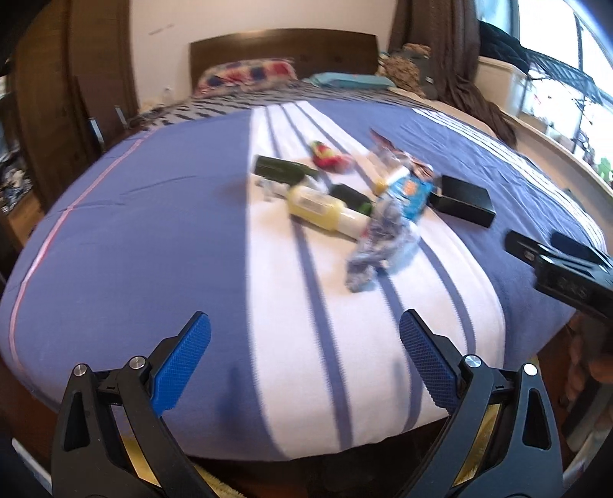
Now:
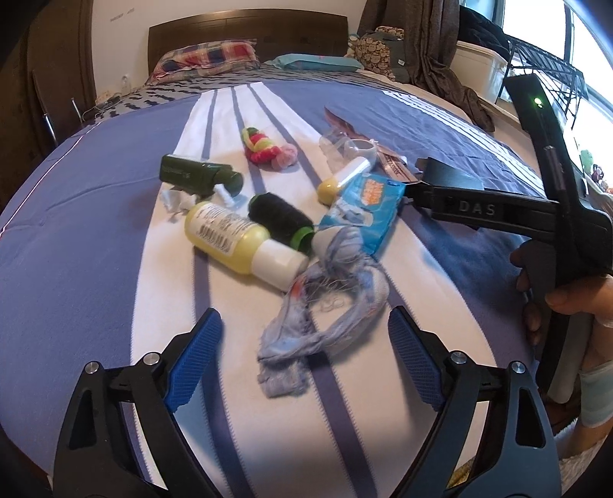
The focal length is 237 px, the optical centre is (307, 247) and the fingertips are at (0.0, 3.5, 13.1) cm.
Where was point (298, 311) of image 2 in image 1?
[368, 243]
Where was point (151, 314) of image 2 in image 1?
[264, 253]
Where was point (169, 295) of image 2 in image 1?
[277, 242]
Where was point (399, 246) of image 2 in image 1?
[427, 220]
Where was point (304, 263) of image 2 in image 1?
[368, 221]
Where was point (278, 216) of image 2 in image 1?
[350, 196]
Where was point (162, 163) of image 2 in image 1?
[257, 161]
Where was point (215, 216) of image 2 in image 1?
[310, 193]
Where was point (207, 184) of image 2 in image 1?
[297, 175]
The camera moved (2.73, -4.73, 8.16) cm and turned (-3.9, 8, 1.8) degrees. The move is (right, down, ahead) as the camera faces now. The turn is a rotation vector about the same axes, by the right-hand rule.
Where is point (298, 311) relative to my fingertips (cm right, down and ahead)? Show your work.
Same point in image 1: (368, 243)
Lens distortion: small
Corrected for the turn = (368, 243) rotated by (3.9, -8, -1.8) degrees = (333, 226)
Parallax in y = 226 - 311 = -85 px
Pixels from centre = 226 - 247 = -21 px
Depth = (focal length * move down - pixels from centre * move ahead) / parallax = (237 * (-4.73) - (-21) * 8.16) / (-85) = (-1121.01 - (-171.36)) / (-85) = -949.65 / (-85) = 11.2 cm
Right of the camera = (x - centre x) * depth / focal length = (298 - 307) * 11.2 / 237 = -0.4 cm
Down from the camera = (y - centre y) * depth / focal length = (311 - 247) * 11.2 / 237 = 3.0 cm
Offset = (right, down, depth) - fingertips = (-0.4, 3.0, 11.2) - (0.0, 3.5, 13.1) = (-0.4, -0.5, -1.9) cm
Between the fingers? yes
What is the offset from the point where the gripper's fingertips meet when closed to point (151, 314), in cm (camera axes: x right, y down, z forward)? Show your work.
Same point in image 1: (264, 253)
Lens distortion: too large to triangulate
Estimated depth ~ 11.4 cm
Right of the camera ~ -9.3 cm
Down from the camera ~ 4.0 cm
Offset = (right, down, depth) - fingertips = (-9.3, 4.0, 11.4) - (0.0, 3.5, 13.1) = (-9.3, 0.5, -1.7) cm
Between the fingers? no
